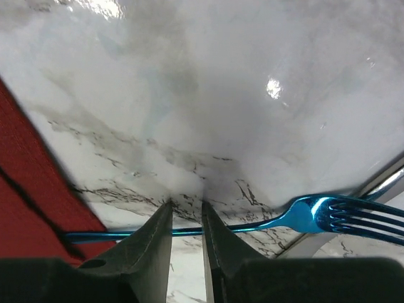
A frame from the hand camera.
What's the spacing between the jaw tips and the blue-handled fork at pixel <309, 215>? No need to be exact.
approx 6 cm

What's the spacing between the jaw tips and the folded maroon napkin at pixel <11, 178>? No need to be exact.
approx 9 cm

